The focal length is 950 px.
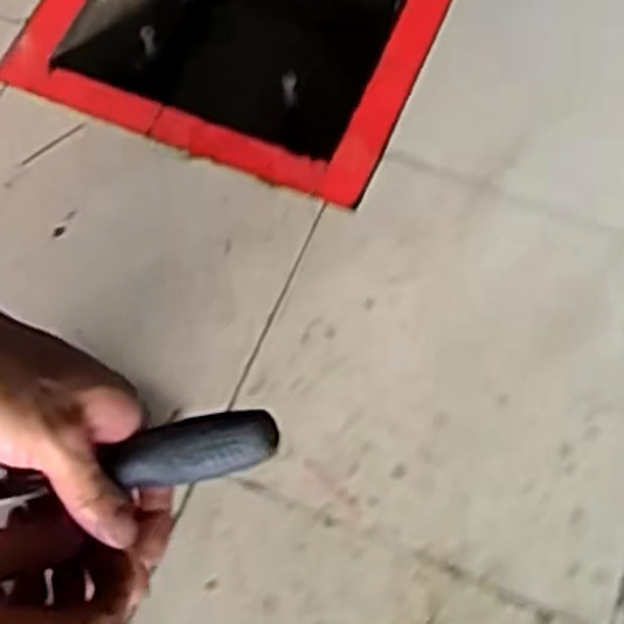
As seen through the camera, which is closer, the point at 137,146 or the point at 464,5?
the point at 137,146

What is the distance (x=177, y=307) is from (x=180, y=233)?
14.4cm

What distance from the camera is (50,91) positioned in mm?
1826

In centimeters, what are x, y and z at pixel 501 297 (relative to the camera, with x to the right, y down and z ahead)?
(33.9, -2.5, 171.5)

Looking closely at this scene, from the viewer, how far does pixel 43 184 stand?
1.757 meters

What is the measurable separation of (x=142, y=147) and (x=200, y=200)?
0.527 feet

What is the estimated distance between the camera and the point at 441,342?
5.560 feet

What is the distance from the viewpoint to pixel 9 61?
1.862 m

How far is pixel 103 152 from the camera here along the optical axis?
1784 millimetres

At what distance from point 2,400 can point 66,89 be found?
60.30 inches

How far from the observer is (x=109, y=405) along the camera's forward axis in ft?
1.486

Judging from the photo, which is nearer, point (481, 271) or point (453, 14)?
point (481, 271)

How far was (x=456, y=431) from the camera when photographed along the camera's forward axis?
5.402 feet

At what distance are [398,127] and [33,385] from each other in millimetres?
1525

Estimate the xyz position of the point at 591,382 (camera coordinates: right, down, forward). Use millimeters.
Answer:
(488, 122, 1670)

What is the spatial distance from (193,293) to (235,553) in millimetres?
457

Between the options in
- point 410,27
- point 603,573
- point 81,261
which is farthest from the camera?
point 410,27

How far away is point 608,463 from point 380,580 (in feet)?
1.405

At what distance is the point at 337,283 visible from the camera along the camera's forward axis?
1.715 meters

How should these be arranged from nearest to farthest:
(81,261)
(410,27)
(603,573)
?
(603,573)
(81,261)
(410,27)

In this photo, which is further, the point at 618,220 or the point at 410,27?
the point at 410,27

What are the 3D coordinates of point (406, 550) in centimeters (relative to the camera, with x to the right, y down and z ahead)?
(15.9, 39.9, 159.5)

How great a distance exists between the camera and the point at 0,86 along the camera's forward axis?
1825 mm
